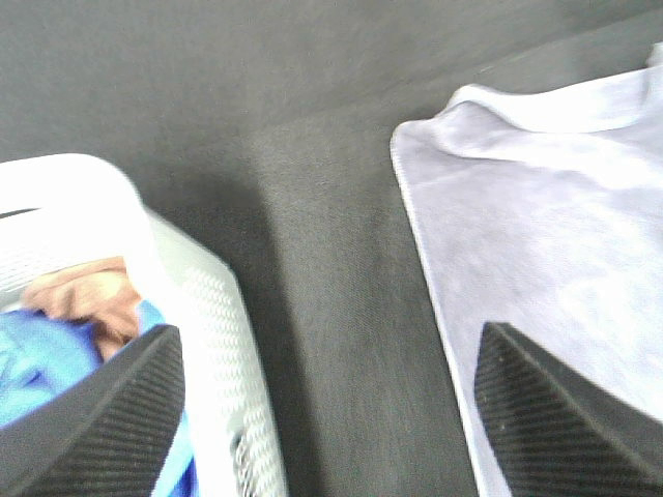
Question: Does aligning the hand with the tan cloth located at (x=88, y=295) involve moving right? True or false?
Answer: false

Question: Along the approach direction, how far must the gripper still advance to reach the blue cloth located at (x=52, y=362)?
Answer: about 20.2 cm

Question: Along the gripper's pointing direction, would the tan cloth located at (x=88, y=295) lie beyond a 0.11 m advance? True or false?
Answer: true

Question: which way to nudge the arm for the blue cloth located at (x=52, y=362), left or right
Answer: left

